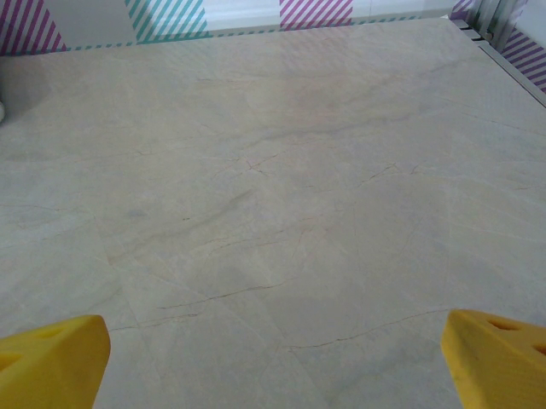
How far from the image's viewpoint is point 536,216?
0.201 m

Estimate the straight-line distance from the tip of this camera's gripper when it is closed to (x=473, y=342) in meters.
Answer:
0.049

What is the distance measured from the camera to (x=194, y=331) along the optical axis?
165 millimetres

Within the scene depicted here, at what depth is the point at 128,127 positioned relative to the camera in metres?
0.277

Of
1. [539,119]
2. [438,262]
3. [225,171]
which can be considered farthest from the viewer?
[539,119]

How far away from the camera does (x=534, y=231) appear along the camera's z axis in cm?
19.4

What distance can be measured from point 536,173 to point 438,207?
0.079 m

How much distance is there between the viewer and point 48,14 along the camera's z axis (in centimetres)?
37.9

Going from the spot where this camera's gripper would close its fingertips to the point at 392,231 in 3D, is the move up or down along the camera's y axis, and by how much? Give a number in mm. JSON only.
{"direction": "up", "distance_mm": 20}

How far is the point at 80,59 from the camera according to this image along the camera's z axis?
364 millimetres

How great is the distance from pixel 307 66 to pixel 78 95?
220mm

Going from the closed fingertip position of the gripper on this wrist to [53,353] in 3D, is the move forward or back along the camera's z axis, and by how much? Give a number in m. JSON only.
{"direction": "back", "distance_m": 0.020}

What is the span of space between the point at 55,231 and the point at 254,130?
156 mm

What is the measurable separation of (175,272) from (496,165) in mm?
224

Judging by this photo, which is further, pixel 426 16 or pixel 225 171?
pixel 426 16

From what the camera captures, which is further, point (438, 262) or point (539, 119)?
point (539, 119)

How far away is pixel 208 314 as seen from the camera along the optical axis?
6.70 inches

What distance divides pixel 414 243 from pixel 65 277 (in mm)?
200

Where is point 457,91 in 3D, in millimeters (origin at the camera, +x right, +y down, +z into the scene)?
(165, -100, 290)

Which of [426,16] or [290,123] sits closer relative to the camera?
[290,123]

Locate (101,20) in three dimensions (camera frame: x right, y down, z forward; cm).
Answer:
(-19.7, -21.7, 38.9)

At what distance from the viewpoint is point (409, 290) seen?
174 mm

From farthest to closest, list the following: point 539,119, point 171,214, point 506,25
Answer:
1. point 506,25
2. point 539,119
3. point 171,214

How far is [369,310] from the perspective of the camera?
0.168 meters

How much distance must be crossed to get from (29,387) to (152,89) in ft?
0.969

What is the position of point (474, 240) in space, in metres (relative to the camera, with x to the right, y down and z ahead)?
(0.118, 0.020, 0.191)

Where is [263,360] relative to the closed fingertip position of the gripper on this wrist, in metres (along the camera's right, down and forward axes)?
(-0.004, 0.037, 0.062)
